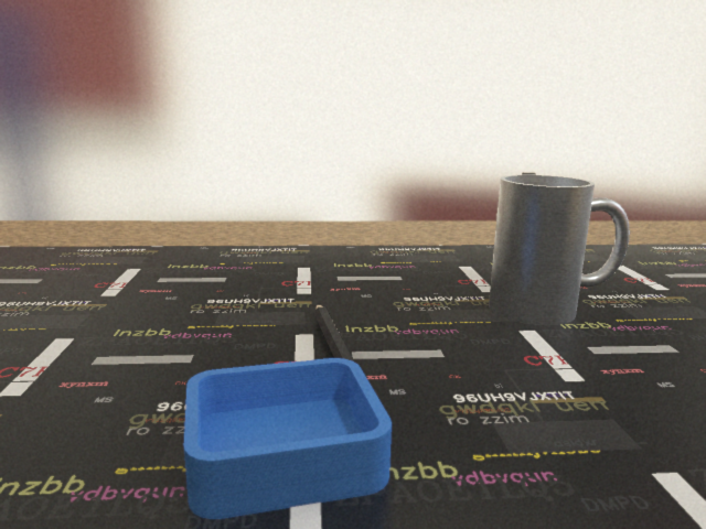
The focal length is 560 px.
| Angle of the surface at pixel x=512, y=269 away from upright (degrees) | 0 degrees |
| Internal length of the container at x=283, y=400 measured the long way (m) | 0.07 meters |
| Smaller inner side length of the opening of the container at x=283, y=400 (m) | 0.06 meters |
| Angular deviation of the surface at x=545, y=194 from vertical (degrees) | 0 degrees |
